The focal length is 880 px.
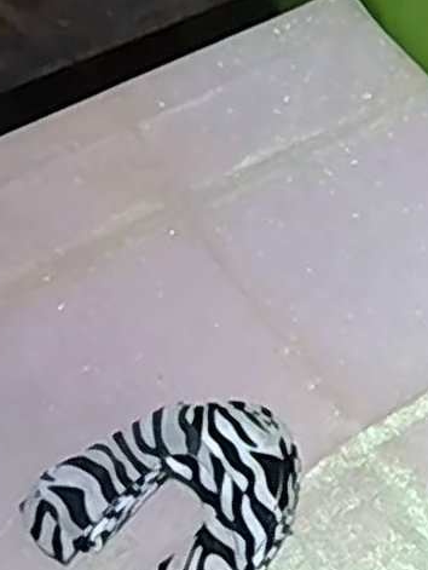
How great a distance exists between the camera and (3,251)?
0.817 m

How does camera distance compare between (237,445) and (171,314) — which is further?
(171,314)

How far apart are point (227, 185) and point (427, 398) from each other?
27.1 cm

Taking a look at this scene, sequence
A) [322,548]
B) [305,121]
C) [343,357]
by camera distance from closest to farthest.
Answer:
[322,548] → [343,357] → [305,121]

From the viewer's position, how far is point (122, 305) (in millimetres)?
770

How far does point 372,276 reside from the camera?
763 mm

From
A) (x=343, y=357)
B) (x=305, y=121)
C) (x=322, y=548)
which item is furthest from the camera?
(x=305, y=121)

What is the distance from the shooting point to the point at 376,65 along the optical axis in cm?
87.4

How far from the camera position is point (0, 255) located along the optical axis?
0.816 meters

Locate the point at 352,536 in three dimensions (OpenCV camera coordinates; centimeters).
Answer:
(10.2, 18.3, 64.8)

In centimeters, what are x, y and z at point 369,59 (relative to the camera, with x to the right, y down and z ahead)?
(15.7, -22.9, 87.8)

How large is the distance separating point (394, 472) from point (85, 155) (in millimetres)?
415

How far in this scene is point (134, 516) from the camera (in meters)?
0.668

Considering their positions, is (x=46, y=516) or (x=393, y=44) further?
(x=393, y=44)

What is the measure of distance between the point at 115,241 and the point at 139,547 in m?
0.274

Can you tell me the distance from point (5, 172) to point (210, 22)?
0.281m

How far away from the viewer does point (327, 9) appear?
3.004 feet

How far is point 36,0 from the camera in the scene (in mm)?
995

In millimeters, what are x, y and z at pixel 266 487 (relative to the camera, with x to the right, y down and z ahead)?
(38, 142, 633)

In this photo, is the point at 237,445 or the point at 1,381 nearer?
the point at 237,445

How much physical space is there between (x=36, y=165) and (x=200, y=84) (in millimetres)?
176

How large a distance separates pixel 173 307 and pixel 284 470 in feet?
0.601

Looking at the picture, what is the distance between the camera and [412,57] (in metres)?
0.881
